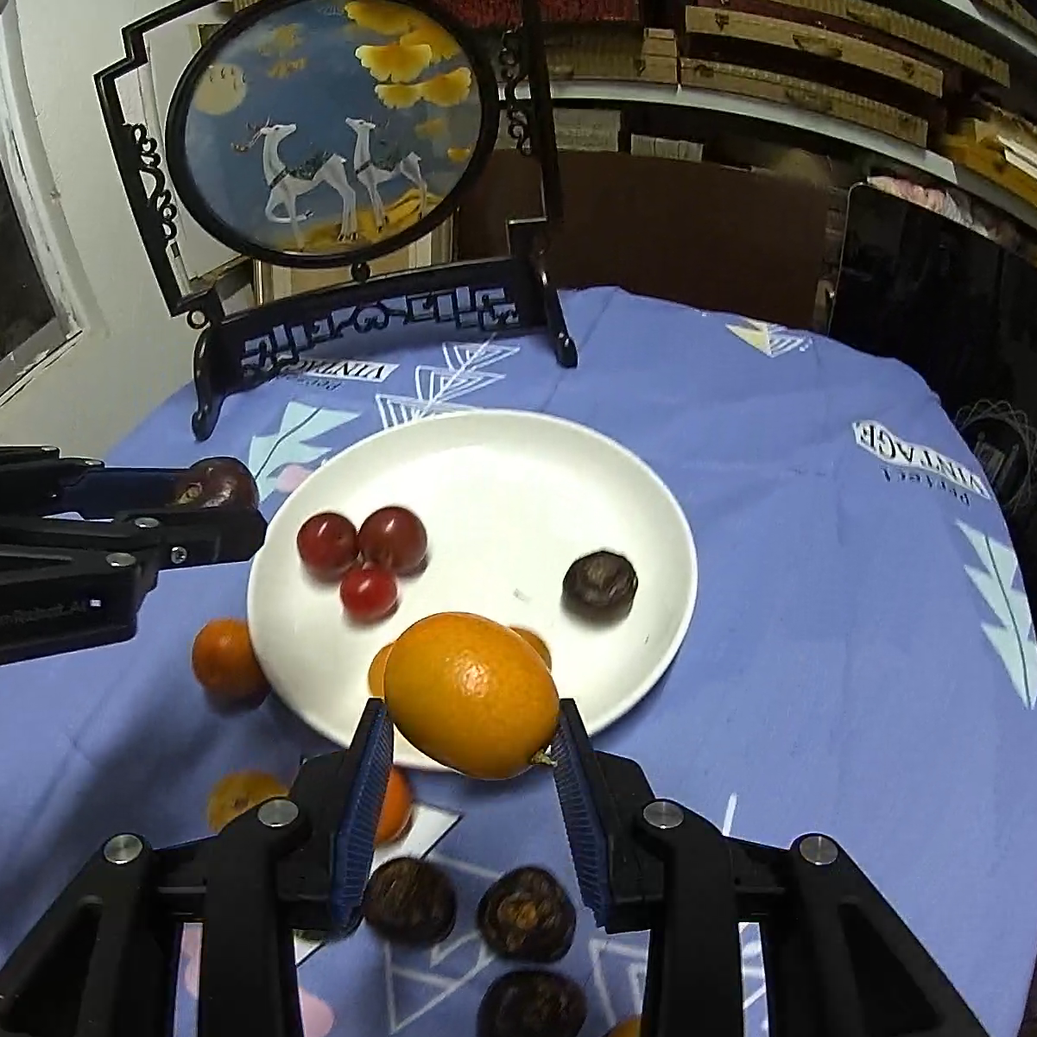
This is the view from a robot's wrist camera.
1. 0.7 inches of clearance, enough for the smooth orange round fruit seen at (471, 698)? (yes/no)
No.
2. how far away is the small orange seen at (400, 804) from the white plate seen at (515, 496)
A rough figure will do.
Around 8 inches.
3. Find which of the dark brown round fruit seen at (524, 917) and the smooth orange round fruit seen at (471, 698) lies farther from the camera.
The dark brown round fruit.
